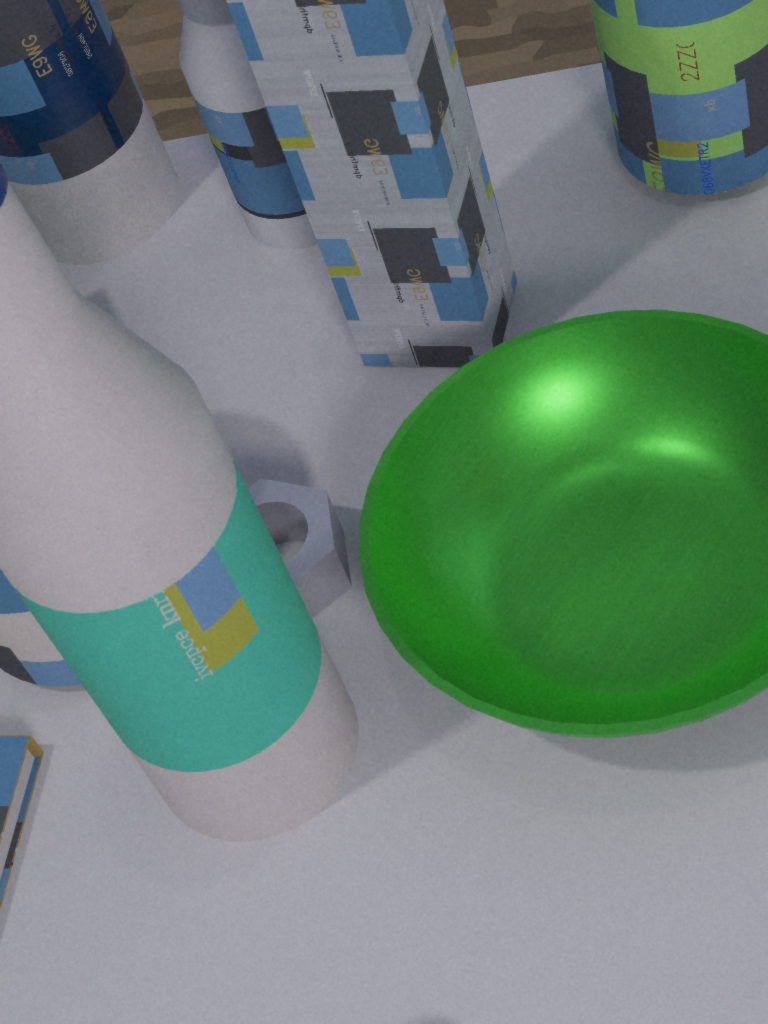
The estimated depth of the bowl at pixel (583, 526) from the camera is 0.532 meters.
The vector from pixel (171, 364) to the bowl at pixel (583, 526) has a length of 0.167 meters.
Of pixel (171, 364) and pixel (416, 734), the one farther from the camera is pixel (416, 734).
